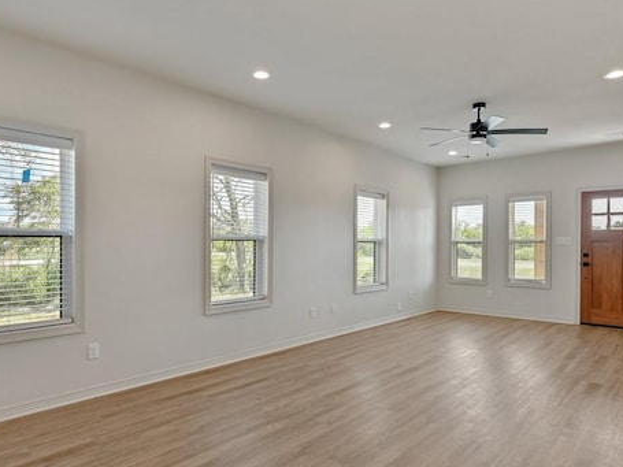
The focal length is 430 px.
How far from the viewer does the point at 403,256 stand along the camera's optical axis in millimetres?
7671

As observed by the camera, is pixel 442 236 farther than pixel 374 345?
Yes

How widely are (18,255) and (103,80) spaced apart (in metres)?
1.64

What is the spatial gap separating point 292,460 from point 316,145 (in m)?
4.29

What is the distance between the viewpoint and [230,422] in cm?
311

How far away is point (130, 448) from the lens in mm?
2704

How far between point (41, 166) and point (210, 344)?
229 cm

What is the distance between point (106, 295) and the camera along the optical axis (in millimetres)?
3762

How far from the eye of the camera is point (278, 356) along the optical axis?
501 cm

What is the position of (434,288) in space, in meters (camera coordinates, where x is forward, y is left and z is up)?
(8.62, -2.46, -1.11)

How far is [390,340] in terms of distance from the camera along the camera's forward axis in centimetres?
586

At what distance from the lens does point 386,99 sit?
4.80 meters

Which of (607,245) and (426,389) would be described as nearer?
(426,389)

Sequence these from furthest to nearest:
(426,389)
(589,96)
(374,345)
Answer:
(374,345) → (589,96) → (426,389)

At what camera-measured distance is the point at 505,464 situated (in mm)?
2504

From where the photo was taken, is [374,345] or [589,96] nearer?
[589,96]

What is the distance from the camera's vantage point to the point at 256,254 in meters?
5.21

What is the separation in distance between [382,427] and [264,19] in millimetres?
3009

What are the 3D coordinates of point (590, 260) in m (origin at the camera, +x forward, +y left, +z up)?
(6.96, -4.49, -0.45)

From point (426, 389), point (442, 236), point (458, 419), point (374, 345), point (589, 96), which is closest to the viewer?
point (458, 419)

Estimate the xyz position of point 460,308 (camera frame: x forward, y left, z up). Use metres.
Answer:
(8.36, -2.90, -1.47)

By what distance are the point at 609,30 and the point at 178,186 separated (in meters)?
3.82

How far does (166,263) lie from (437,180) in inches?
243
